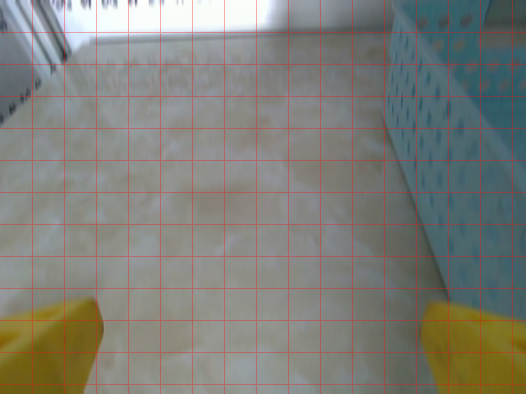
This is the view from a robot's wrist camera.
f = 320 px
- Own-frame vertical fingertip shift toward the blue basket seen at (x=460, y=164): up
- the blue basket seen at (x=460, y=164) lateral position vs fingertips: 0.08 m right
